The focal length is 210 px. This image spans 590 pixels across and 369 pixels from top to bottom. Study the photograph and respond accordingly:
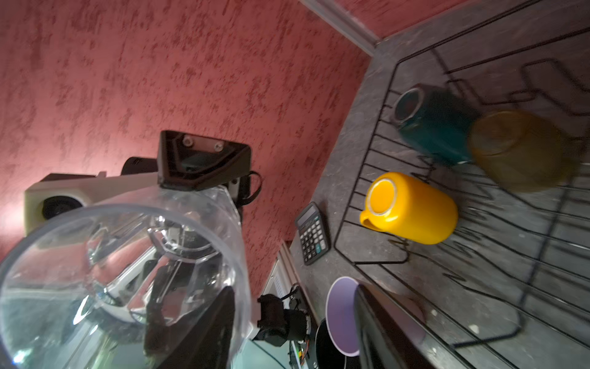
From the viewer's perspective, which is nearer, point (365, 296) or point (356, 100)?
point (365, 296)

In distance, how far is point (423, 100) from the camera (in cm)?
25.8

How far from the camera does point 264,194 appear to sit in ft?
2.463

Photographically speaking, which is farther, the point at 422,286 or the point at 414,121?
the point at 422,286

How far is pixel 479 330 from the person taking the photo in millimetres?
254

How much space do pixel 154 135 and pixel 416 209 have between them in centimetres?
66.6

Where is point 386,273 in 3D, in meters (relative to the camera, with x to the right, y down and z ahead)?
(0.179, 0.164, 0.389)

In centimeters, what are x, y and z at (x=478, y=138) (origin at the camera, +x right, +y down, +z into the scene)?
(20.3, -4.2, 22.3)

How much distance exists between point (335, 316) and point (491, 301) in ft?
0.645

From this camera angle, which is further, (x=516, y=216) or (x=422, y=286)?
(x=422, y=286)

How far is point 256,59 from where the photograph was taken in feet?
2.030

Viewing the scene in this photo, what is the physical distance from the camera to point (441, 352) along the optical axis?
282 millimetres

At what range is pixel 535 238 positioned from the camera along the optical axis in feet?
0.774

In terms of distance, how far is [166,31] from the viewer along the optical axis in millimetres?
538

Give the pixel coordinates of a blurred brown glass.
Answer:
(517,150)

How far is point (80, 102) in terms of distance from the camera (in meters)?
0.529

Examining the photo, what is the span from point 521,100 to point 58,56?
91.5 centimetres

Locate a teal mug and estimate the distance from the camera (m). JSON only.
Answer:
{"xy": [434, 124], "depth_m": 0.262}

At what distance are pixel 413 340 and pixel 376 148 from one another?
0.362 m
